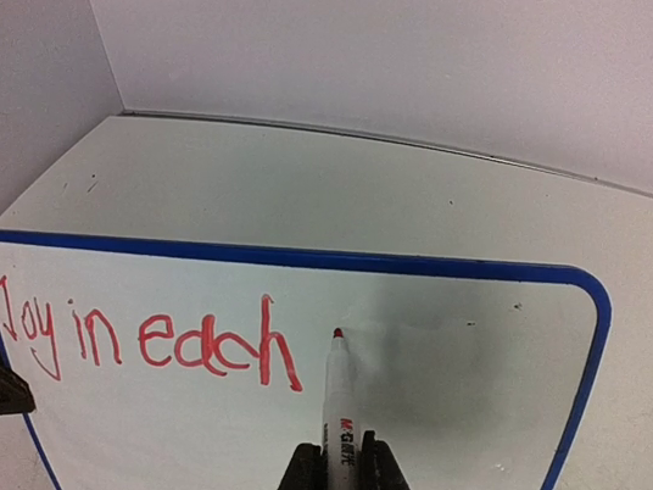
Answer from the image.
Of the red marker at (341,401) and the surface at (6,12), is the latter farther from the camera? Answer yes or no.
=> yes
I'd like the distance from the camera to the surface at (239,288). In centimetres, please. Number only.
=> 14.9
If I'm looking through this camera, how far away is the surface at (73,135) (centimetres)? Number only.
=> 67.2
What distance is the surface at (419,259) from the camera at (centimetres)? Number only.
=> 13.5
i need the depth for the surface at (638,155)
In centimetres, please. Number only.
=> 43.7
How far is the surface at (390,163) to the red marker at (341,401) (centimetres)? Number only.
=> 43.5
